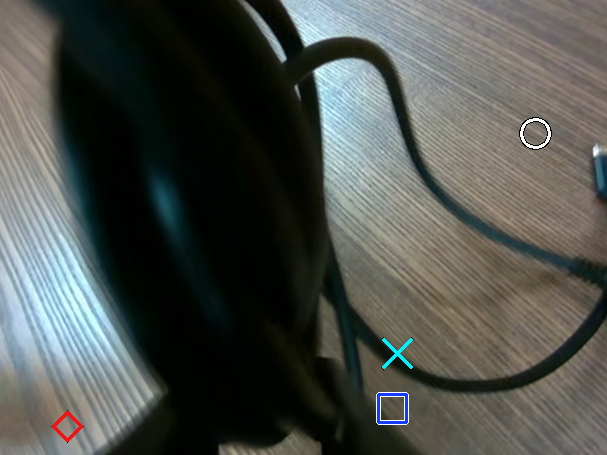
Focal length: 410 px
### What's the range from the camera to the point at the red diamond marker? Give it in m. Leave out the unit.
0.279

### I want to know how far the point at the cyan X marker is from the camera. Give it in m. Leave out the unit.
0.231

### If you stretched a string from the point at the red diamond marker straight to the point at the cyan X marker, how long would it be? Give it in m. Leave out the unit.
0.239

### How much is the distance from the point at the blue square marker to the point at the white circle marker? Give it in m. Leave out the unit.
0.168

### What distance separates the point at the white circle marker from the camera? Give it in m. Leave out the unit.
0.233

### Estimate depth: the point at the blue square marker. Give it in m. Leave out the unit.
0.226

